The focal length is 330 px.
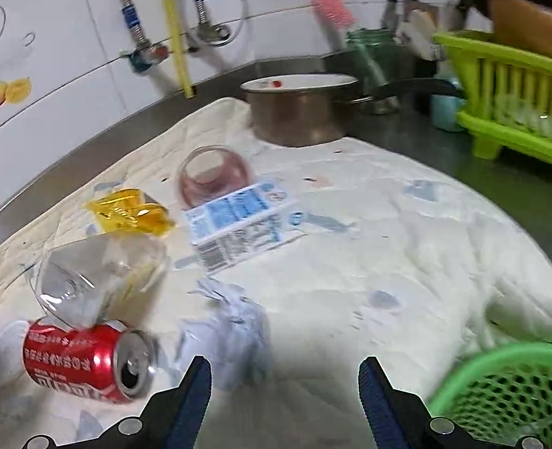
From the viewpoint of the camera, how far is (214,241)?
11.37 inches

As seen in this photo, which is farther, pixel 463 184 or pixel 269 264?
pixel 463 184

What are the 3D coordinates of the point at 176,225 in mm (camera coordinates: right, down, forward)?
(-124, -2, 398)

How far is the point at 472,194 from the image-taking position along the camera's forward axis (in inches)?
13.05

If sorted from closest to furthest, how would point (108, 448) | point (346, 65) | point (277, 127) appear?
point (108, 448)
point (277, 127)
point (346, 65)

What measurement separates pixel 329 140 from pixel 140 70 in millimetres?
346

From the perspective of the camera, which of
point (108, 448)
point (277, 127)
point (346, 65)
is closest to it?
point (108, 448)

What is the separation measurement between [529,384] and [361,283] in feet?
0.777

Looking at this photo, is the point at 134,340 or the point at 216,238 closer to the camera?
the point at 134,340

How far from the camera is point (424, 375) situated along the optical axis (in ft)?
0.630

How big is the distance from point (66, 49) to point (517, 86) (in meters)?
0.633

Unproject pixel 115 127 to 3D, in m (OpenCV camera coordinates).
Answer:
(-0.258, -0.168, 0.477)

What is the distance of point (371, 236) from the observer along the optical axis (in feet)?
1.000

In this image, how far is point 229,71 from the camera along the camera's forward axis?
0.616 m

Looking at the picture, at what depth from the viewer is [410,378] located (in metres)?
0.190

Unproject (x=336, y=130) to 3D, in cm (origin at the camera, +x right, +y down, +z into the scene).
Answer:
(9.2, -14.8, 49.1)

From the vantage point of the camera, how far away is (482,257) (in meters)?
0.253

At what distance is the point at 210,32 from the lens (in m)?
0.516

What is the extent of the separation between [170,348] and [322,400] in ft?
0.436

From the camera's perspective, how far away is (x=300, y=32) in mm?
576

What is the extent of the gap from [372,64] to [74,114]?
0.522m

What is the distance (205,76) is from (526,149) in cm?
56.8

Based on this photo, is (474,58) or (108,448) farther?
(474,58)
